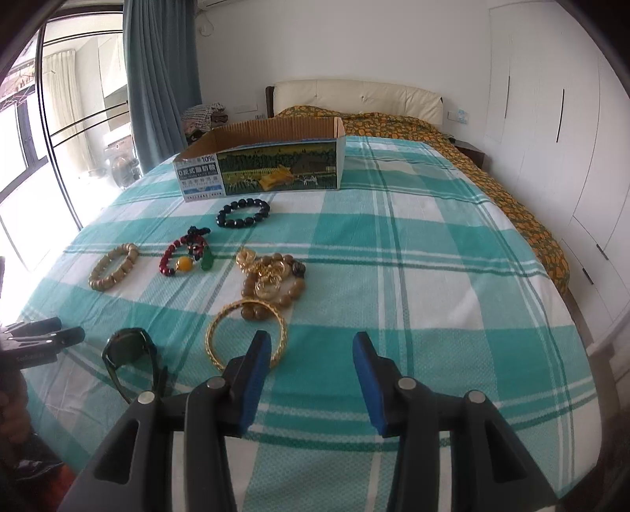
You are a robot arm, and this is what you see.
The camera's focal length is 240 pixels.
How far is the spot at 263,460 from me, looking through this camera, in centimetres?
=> approx. 11.7 cm
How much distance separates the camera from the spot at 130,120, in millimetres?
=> approx. 1138 mm
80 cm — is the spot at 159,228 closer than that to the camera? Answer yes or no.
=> yes
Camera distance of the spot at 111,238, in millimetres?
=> approx. 326 mm
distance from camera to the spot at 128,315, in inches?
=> approx. 8.0 in
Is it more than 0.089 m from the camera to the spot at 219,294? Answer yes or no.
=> yes
